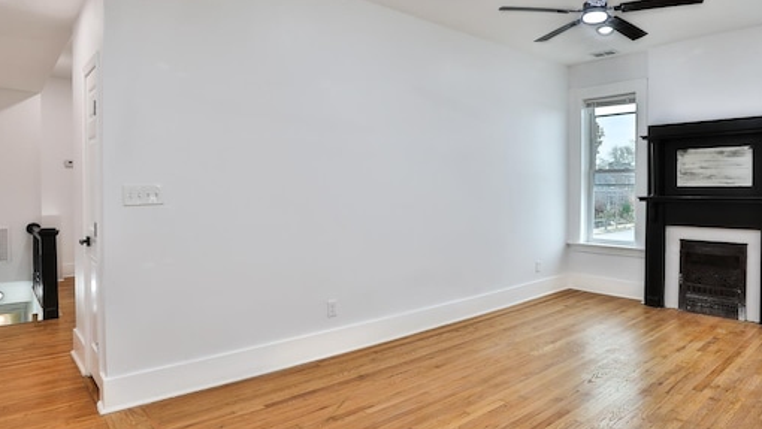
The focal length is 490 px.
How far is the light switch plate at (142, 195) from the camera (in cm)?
290.2
